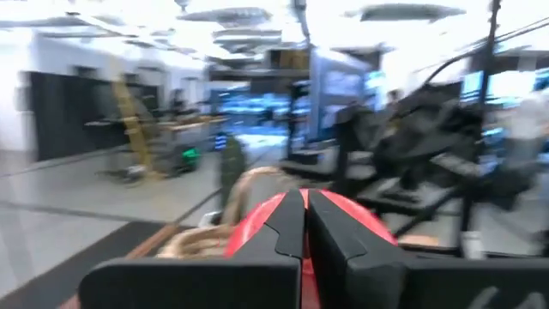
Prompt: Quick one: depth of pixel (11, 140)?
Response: Around 12.8 feet.

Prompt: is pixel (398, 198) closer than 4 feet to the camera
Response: yes

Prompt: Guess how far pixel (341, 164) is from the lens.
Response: Around 2.5 feet.

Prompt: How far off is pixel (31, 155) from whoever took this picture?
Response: It's roughly 12.4 feet from the lens.

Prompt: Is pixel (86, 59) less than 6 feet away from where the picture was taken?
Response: no

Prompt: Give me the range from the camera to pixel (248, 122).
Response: I'd estimate 15.4 feet.

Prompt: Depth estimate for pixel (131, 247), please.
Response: 7.4 feet from the camera.

